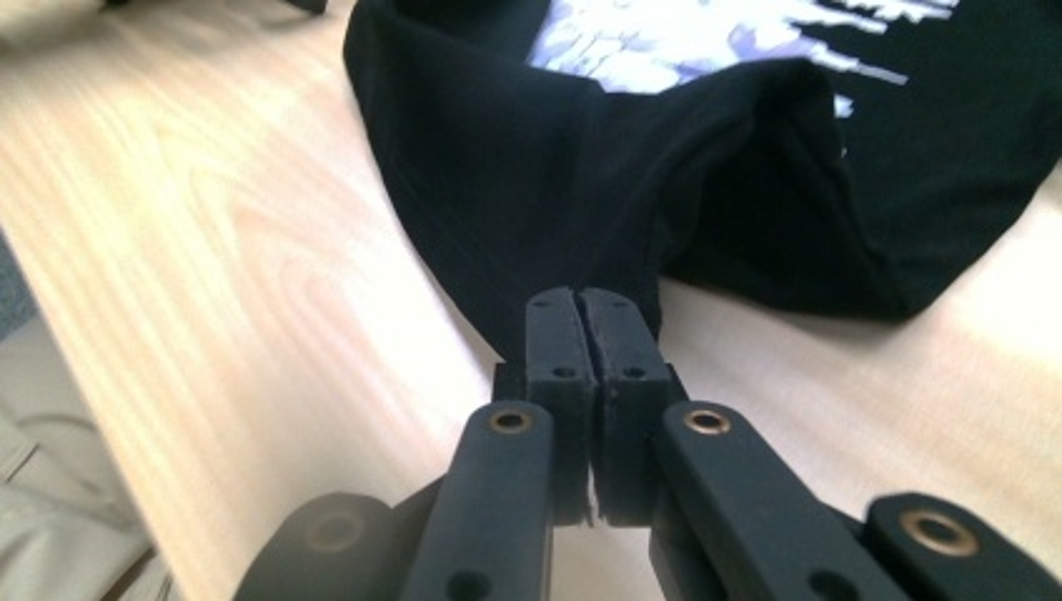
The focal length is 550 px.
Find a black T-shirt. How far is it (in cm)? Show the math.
Pixel: (564, 184)
Opposite edges: (384, 180), (1040, 180)
Size in pixels = 1040 - 384 = 656 px
Real size ~ 21.7 cm
Distance = focal length * real size / size in pixels = 550 * 21.7 / 656 = 18.2 cm
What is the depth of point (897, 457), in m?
0.13
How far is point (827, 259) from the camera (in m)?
0.15
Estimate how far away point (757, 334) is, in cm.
15.2
